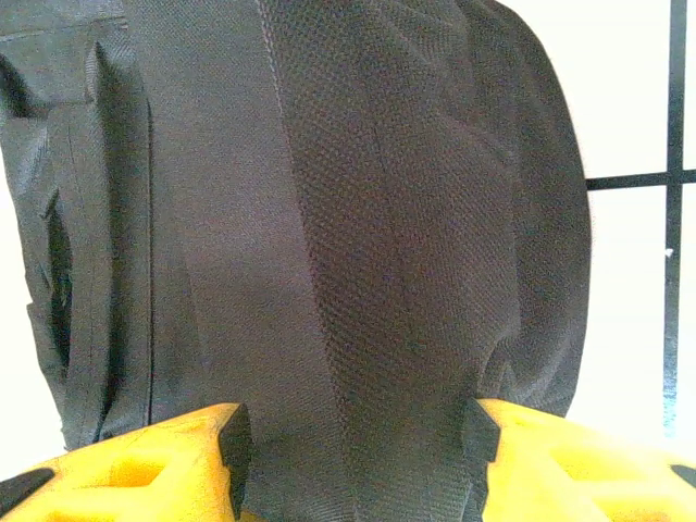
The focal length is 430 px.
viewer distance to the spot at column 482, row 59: 0.128 m
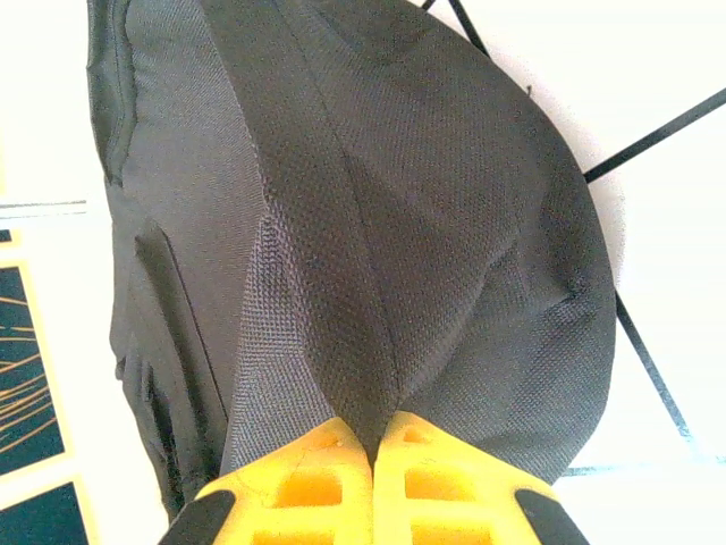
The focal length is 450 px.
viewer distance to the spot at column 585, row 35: 0.149 m
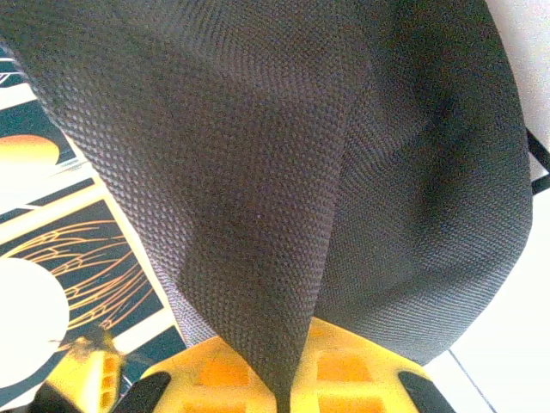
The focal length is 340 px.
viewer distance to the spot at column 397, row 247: 0.117 m
